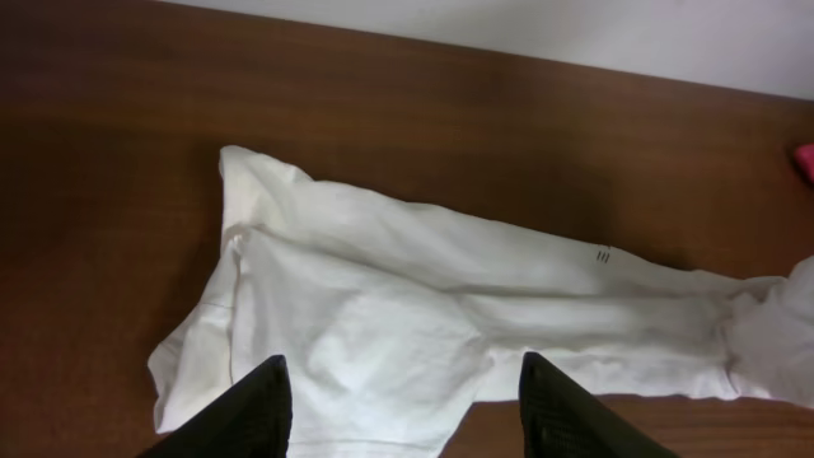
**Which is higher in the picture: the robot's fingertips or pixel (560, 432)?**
the robot's fingertips

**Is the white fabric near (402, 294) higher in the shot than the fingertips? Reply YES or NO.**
YES

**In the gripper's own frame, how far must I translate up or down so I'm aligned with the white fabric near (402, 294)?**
down by 4.1 inches

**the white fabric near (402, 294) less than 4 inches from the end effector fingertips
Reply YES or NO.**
NO

